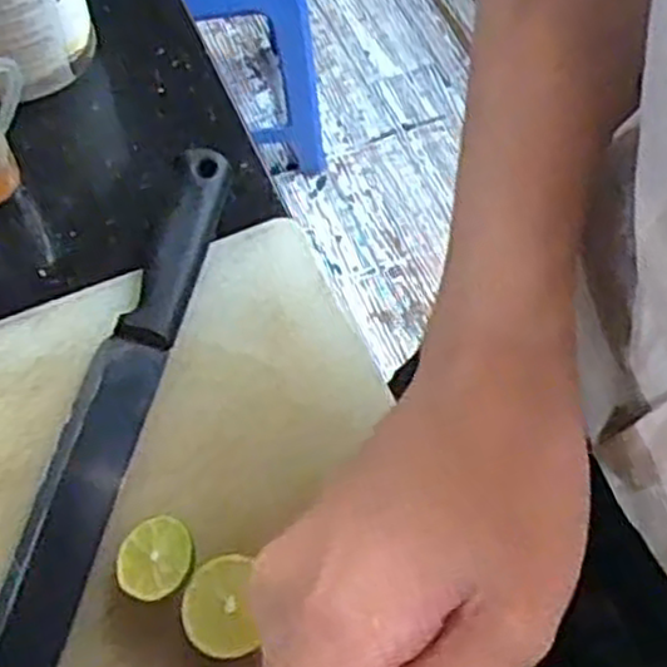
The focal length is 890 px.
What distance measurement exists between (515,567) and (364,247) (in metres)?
1.316

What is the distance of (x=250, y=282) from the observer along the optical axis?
0.483 metres

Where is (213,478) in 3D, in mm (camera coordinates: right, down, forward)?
(-58, 70, 436)

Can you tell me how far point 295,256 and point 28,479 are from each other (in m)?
0.178

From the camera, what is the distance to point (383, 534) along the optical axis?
199 millimetres

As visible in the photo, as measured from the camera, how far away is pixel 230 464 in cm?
43.9

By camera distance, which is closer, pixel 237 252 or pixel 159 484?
pixel 159 484

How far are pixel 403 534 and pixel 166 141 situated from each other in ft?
1.329

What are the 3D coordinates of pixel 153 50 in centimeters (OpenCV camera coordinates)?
(-11.9, -18.7, 57.9)

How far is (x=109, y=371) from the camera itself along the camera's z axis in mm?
445

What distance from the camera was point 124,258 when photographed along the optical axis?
504mm

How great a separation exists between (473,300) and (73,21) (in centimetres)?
39.6

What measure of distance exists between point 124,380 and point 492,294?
0.852ft

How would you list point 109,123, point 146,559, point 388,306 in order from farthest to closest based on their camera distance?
point 388,306 → point 109,123 → point 146,559

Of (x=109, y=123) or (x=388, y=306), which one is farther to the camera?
(x=388, y=306)

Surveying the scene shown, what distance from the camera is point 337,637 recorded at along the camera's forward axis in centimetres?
18.9

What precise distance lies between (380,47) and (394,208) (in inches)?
15.19

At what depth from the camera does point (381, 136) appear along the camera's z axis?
5.259 ft

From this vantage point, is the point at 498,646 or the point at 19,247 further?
the point at 19,247

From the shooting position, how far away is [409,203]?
5.058 ft

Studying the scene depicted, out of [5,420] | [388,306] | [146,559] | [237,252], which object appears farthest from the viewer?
[388,306]

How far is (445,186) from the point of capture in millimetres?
1549

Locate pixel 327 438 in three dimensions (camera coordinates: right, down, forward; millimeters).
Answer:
(-3, 51, 445)
